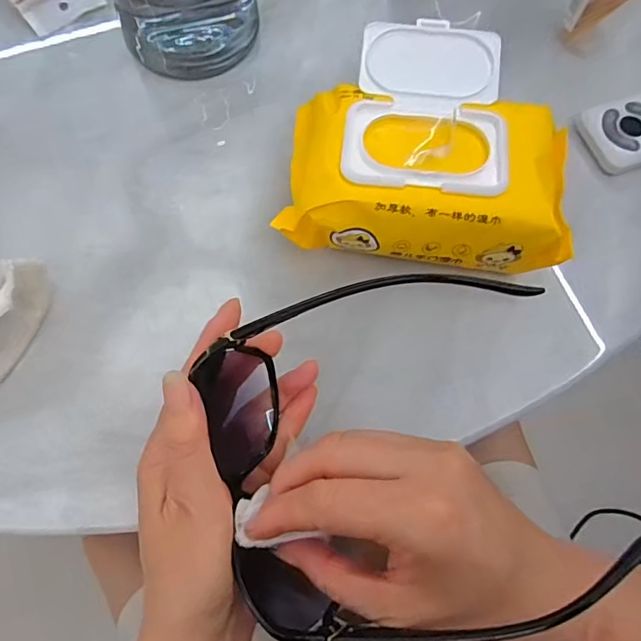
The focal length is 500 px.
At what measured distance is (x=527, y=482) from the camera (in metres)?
0.562

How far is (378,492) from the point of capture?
18.9cm

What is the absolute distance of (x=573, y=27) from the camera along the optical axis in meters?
0.401

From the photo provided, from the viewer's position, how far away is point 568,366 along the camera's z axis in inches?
13.13

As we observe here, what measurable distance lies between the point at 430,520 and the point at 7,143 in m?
0.391

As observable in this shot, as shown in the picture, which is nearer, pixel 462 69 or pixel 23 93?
pixel 462 69

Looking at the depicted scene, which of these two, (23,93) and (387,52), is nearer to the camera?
(387,52)

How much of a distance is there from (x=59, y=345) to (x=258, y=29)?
0.290 meters

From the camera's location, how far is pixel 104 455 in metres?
0.292

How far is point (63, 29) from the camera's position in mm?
402

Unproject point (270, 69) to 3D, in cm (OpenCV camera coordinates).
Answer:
(-4.1, -19.6, 39.7)

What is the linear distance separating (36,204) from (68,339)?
106 mm

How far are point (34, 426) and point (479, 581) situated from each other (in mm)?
265

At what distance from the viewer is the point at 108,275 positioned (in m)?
0.331

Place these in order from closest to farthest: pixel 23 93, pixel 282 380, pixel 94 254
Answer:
1. pixel 282 380
2. pixel 94 254
3. pixel 23 93

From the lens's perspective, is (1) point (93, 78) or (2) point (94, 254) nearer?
(2) point (94, 254)

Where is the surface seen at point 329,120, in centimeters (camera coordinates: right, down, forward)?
(0.4, -12.4, 31.7)

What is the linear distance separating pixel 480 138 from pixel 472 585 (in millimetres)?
244

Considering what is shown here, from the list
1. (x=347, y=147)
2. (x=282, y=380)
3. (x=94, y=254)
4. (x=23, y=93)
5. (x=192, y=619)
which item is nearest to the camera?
(x=192, y=619)

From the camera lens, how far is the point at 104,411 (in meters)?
0.302

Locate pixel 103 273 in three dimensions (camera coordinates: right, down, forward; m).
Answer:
(-0.149, -0.032, 0.331)

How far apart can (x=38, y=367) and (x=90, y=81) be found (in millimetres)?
226

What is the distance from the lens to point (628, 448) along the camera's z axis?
1376 millimetres
